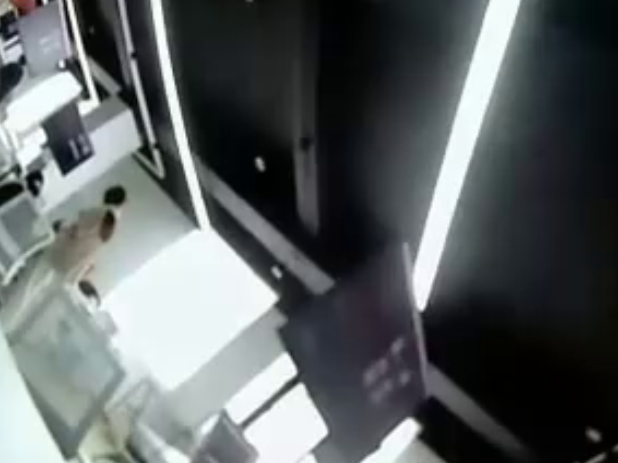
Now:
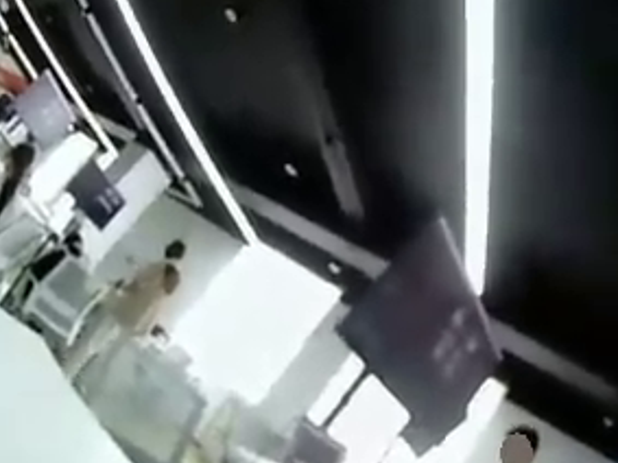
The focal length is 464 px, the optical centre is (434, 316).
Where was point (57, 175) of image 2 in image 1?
[36, 109]
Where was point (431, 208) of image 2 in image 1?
[389, 235]
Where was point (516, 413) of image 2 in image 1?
[424, 454]
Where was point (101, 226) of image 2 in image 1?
[65, 171]
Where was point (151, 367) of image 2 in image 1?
[78, 328]
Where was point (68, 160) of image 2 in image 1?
[51, 97]
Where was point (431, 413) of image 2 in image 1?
[349, 437]
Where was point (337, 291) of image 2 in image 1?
[273, 297]
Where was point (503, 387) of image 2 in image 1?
[417, 426]
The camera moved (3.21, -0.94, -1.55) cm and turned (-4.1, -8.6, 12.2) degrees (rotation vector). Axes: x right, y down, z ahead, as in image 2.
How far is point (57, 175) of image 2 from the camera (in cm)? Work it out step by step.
Match in image 1: (36, 109)
Lens distortion: too large to triangulate
Depth by eye ≈ 468.3 cm
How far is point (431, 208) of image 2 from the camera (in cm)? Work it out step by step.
Match in image 1: (389, 235)
Lens distortion: small
With the camera's turn undone = (389, 235) rotated by (4.1, 8.6, -12.2) degrees = (438, 205)
Disparity in x = 438 - 431 = 7 px, too small to triangulate
Depth by eye ≈ 325.1 cm
